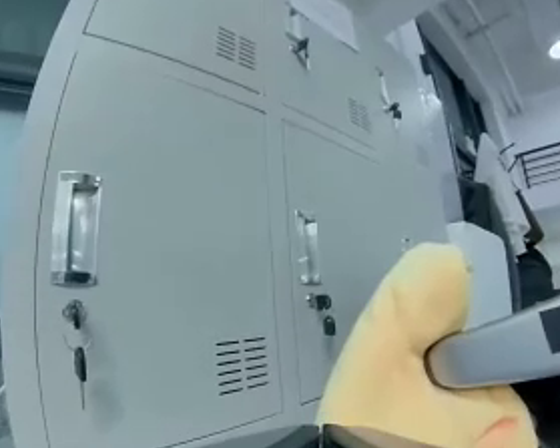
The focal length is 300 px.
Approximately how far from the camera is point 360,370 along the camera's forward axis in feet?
0.41

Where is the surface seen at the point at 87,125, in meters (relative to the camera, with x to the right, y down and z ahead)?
(-0.202, -0.107, 0.298)

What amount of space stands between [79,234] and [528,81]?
7.10 metres

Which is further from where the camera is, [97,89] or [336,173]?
[336,173]

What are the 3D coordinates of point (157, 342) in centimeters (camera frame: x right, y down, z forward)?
(-12.7, 11.6, 28.5)

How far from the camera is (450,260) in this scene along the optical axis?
0.14 meters

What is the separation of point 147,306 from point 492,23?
5782mm

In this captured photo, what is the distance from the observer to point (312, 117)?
52.6 cm

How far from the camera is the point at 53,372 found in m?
0.22

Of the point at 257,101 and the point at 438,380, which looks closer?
the point at 438,380

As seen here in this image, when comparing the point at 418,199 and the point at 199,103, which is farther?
the point at 418,199

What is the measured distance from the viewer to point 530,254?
1.32 m

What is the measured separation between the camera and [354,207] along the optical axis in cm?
53.6

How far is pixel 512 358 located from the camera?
98 millimetres

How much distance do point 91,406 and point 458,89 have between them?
5.77 metres

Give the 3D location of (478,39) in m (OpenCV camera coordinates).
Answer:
(3.000, -3.070, 3.959)

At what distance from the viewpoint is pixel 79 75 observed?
302 mm

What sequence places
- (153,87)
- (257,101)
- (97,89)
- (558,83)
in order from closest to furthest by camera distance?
(97,89) → (153,87) → (257,101) → (558,83)

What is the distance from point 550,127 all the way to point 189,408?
7244 millimetres

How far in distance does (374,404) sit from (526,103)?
7.41 meters

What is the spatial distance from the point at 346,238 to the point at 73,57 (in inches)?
17.85

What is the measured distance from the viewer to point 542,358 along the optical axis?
0.09m

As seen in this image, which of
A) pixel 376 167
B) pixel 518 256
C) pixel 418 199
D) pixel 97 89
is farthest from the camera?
pixel 518 256
